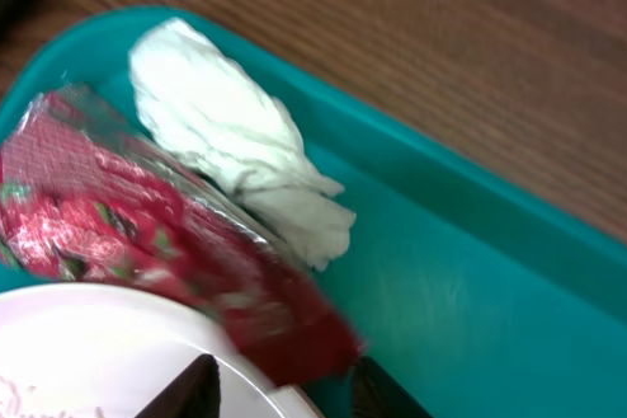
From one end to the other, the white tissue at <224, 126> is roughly 8.4 centimeters.
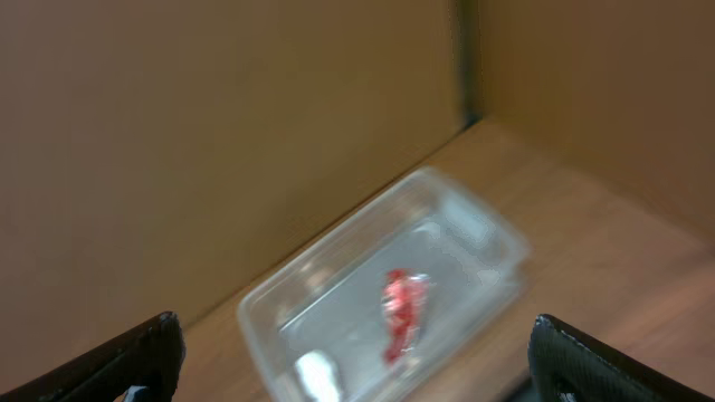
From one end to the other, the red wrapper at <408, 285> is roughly 12.1 centimeters.
